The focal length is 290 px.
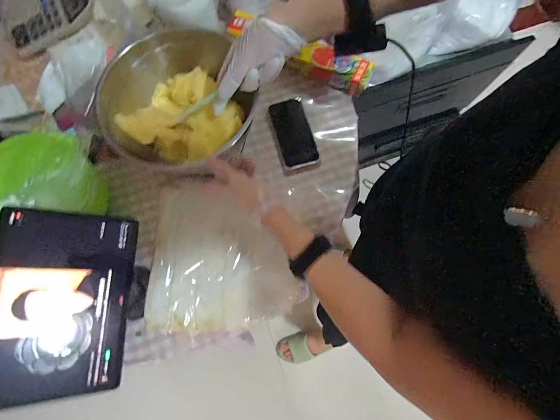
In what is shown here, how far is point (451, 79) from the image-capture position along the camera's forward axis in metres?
0.86

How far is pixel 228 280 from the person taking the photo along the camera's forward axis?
532mm

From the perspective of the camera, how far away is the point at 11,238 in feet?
1.25

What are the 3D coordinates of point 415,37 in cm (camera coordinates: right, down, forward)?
(33.3, -42.1, 70.7)

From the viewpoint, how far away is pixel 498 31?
0.76 metres

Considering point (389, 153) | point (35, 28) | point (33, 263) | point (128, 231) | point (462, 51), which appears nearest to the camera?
point (33, 263)

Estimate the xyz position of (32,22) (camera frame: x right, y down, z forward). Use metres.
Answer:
(-0.479, -0.362, 0.566)

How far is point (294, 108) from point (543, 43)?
0.81 m

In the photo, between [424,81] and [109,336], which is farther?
[424,81]

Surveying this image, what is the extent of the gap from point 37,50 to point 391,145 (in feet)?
3.67

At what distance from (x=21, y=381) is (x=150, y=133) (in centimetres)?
36.4

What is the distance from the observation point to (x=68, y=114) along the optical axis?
1.879 feet

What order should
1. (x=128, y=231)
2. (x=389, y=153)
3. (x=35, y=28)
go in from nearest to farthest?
(x=128, y=231) → (x=35, y=28) → (x=389, y=153)

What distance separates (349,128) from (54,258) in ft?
1.81

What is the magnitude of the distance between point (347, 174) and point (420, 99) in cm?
54.0

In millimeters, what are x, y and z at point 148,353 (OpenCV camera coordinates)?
(-230, 252, 494)

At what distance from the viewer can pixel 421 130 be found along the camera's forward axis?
1111 mm

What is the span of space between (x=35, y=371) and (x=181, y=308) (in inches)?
7.86

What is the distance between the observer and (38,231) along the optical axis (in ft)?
1.31

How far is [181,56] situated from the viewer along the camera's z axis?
23.19 inches

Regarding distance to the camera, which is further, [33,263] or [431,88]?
[431,88]

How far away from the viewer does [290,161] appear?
58.7 centimetres

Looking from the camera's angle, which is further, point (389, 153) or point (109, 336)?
point (389, 153)
